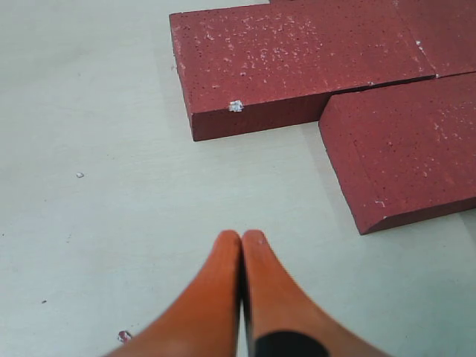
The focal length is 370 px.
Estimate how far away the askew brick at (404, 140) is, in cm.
33.8
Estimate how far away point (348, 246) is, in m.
0.320
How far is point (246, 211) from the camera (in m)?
0.327
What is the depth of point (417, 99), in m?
0.341
